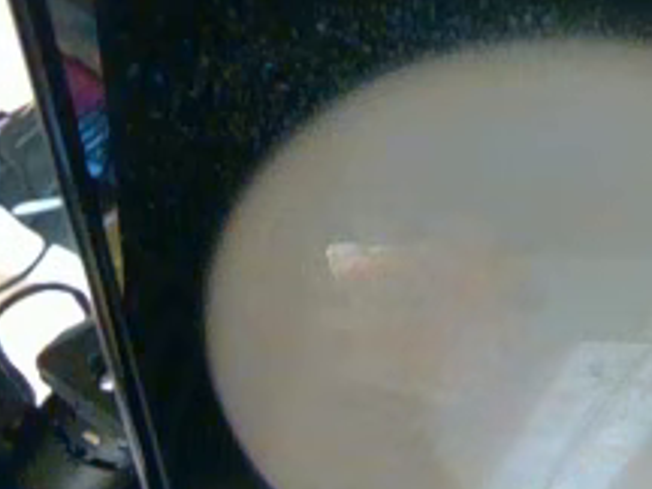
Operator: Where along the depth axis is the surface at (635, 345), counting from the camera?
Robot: ~2.8 inches
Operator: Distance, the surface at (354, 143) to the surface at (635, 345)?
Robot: ~1.0 inches
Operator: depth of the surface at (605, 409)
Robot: ~2.9 inches
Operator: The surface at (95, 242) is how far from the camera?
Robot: ~3.0 inches
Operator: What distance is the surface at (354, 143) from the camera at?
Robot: ~2.7 inches
